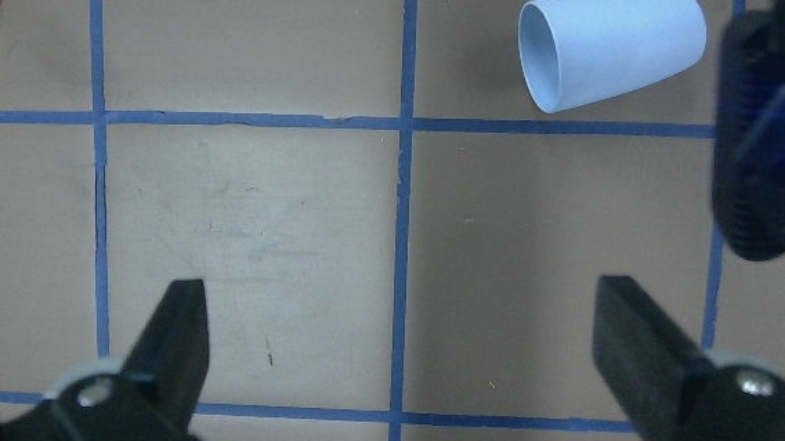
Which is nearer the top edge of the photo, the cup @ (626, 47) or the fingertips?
The cup @ (626, 47) is closer to the top edge than the fingertips.
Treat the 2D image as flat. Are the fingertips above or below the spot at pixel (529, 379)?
In the 2D image, the fingertips are above the spot at pixel (529, 379).
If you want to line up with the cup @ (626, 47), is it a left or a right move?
Right, as far as I can tell.
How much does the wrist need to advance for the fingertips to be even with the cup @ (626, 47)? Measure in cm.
27.3 centimeters.
